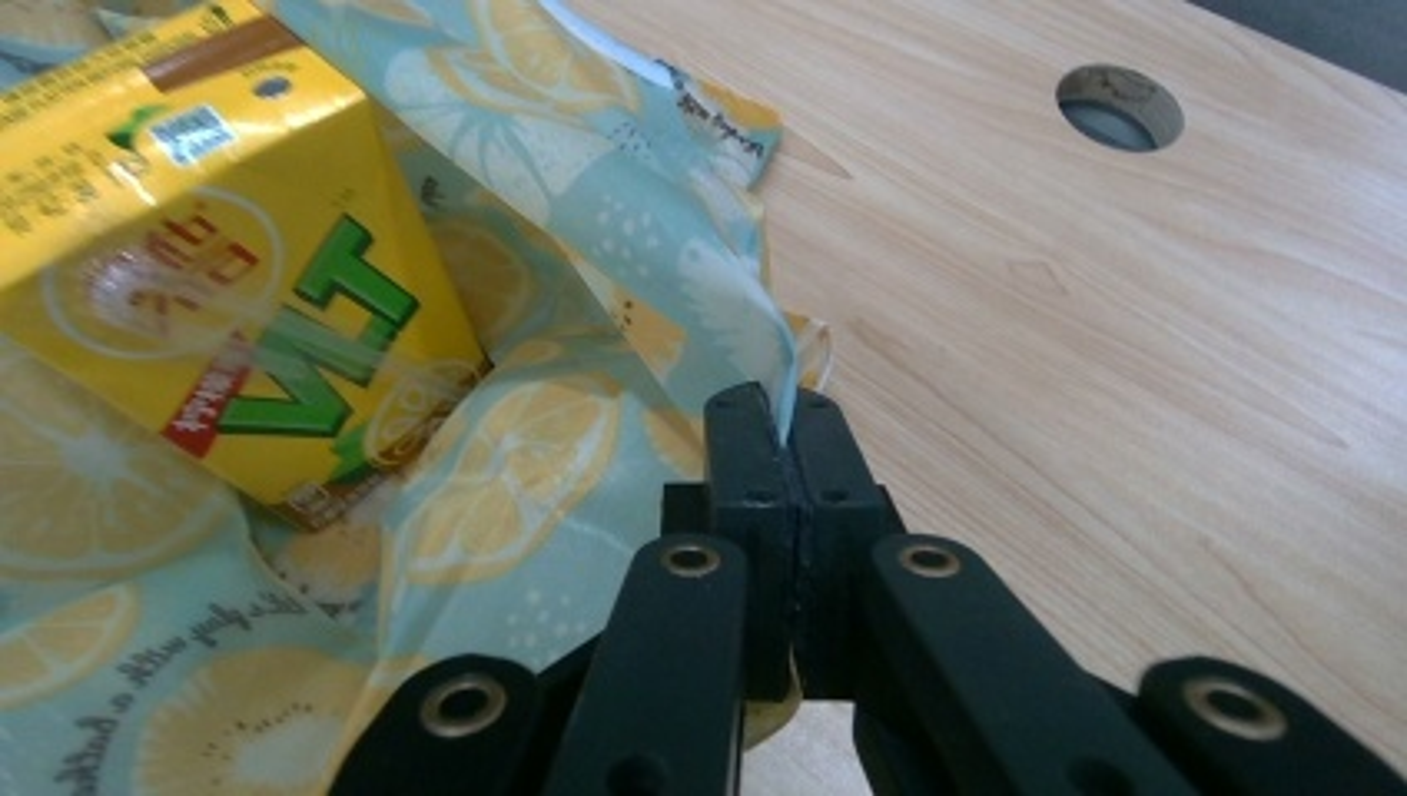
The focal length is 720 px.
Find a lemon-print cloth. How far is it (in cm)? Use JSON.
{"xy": [217, 638], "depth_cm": 15.6}
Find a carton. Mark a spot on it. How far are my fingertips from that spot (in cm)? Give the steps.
Where the fingertips would meet: at (759, 439), depth ≈ 11.2 cm
Carton: at (227, 290), depth ≈ 12.6 cm
Forward = object depth − fingertip depth = 12.6 − 11.2 = 1.4 cm
Right of the fingertips ≈ -9.2 cm
Down from the fingertips ≈ -2.5 cm
Straight-line distance = √(forward² + right² + down²) = √(1.4² + (-9.2)² + (-2.5)²) = 9.6 cm
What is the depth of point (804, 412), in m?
0.108
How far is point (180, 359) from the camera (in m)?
0.129
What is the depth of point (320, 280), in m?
0.140
